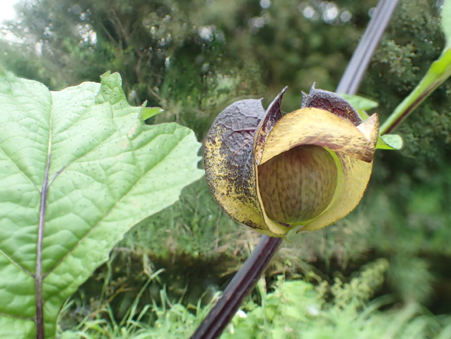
line length the surface at <159, 137> to the dried seed pod near <289, 161> (centimetres)	2.3
d(the surface at <352, 172>, the surface at <134, 139>) (centimetres)	3.8
depth to the dried seed pod near <289, 161> (centimetres)	6.3
viewer distance to the surface at <134, 139> (centimetres)	5.8
the surface at <159, 137> depth (centimetres)	5.9
